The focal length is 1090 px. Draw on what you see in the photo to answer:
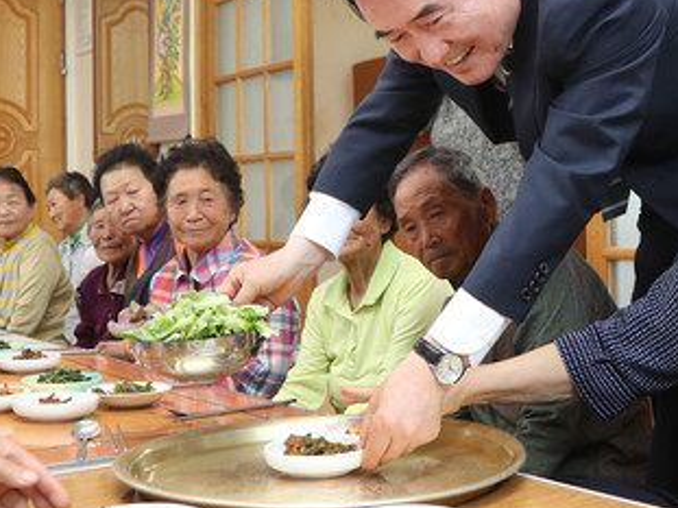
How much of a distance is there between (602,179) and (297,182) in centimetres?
344

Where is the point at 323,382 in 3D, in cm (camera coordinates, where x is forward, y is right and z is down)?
(241, -3, 28)

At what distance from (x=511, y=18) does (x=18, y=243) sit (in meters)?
3.42

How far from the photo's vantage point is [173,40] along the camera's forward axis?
18.7 feet

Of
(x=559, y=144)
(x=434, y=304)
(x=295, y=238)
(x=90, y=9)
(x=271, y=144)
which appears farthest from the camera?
(x=90, y=9)

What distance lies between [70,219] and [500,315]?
390cm

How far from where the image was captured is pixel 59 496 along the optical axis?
43.0 inches

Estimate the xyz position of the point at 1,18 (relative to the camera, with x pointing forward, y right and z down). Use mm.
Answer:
(6877, -2052, -1438)

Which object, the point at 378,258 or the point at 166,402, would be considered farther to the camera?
the point at 378,258

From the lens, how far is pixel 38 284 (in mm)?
4371

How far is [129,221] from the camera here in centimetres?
363

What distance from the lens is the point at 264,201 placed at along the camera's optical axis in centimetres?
511

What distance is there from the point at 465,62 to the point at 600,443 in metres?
0.76

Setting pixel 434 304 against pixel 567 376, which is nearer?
pixel 567 376

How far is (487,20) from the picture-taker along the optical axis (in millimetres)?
1479

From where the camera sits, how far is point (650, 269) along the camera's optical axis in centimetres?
194

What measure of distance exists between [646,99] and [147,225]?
8.01 feet

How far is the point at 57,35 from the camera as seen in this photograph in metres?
7.01

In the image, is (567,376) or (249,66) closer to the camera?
(567,376)

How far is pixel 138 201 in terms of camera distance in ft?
11.8

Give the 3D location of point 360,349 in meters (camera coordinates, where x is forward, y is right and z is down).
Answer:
(2.33, 0.05, 0.20)

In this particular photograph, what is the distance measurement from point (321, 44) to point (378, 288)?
4.97 meters

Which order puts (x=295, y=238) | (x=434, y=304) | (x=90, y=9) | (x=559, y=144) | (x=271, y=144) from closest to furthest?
1. (x=559, y=144)
2. (x=295, y=238)
3. (x=434, y=304)
4. (x=271, y=144)
5. (x=90, y=9)
